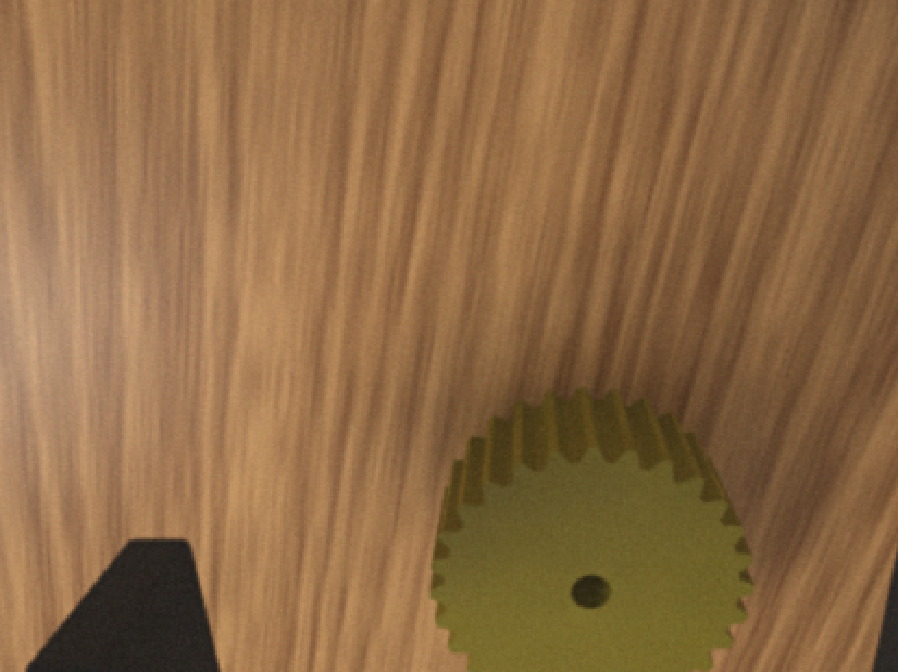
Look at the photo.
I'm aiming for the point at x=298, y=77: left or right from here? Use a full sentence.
From the hand's current position, the point at x=298, y=77 is to the left.
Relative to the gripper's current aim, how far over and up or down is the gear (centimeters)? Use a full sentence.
To center the gear on the tool axis, the gripper moves 0.7 cm right and 0.4 cm up.
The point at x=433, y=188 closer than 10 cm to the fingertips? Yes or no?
Yes
